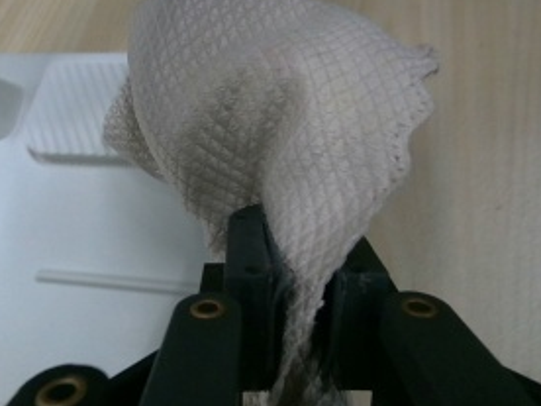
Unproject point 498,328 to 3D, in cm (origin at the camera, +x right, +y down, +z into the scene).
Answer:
(6.7, 3.7, 12.6)

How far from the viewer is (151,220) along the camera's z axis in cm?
13.1

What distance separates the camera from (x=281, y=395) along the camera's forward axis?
3.16 inches

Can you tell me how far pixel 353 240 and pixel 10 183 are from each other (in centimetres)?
11.9

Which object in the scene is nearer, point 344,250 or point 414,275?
point 344,250

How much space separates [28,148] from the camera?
5.56 inches

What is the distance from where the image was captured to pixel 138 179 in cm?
13.6

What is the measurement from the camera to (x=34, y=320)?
12.3 centimetres

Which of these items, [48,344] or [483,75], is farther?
[483,75]

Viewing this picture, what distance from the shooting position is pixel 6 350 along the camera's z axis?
0.395 feet

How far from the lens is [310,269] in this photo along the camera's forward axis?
8.3cm

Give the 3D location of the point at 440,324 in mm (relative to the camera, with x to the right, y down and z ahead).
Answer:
(26, 19, 66)

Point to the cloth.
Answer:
[279,142]

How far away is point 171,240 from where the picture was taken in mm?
128

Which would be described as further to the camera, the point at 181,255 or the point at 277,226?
the point at 181,255

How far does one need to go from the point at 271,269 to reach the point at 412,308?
0.03 meters

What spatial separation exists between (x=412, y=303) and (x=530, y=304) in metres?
0.08

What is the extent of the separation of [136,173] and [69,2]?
11.3 cm
